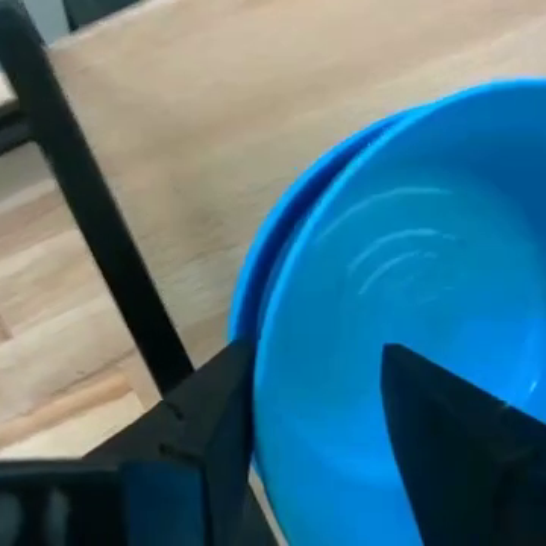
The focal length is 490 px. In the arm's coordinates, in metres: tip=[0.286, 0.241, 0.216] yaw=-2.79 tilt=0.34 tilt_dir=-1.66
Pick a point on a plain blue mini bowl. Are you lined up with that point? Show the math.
Plain blue mini bowl: at (507, 244)
Spot straight below the gripper: (304, 347)
Offset right in the image ~ 0.061 m
Offset up in the image ~ 0.028 m
Image right, in the arm's axes = (cos(yaw), sin(yaw)) = (cos(-2.79), sin(-2.79)) = (-0.939, -0.344)
Image up, in the arm's axes = (-sin(yaw), cos(yaw)) = (0.344, -0.939)
Move = offset right * image right + offset up * image up = 0.061 * (-0.939, -0.344) + 0.028 * (0.344, -0.939) = (-0.048, -0.047) m
New position = tip + move = (0.286, 0.241) + (-0.048, -0.047) = (0.238, 0.194) m
Length of the move = sqrt((-0.048)**2 + (-0.047)**2) = 0.067 m
Lined up (within 0.02 m)? 0.067 >= 0.02, so no
